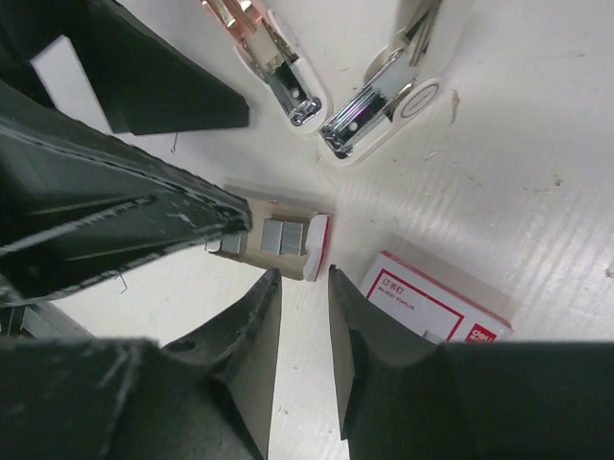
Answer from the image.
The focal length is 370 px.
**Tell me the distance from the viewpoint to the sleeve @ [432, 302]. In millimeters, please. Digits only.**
172

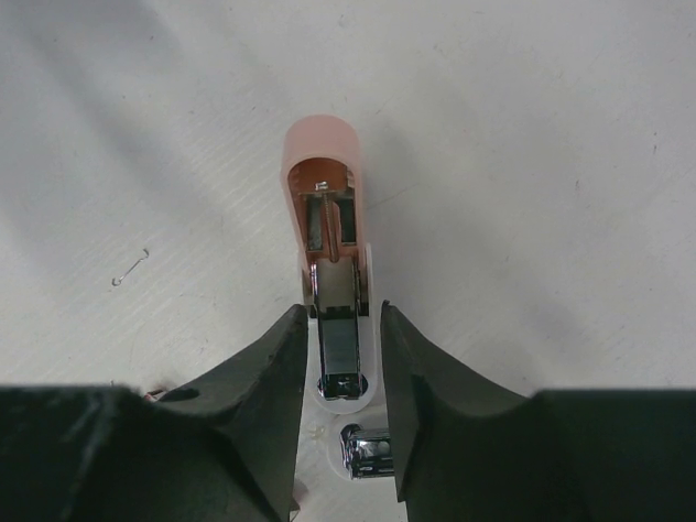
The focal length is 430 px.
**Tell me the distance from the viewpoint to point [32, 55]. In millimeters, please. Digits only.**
187

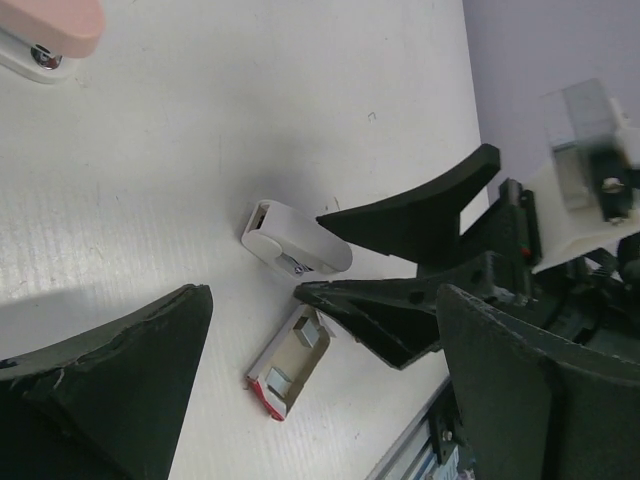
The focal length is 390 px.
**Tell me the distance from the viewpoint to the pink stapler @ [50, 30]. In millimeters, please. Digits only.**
136

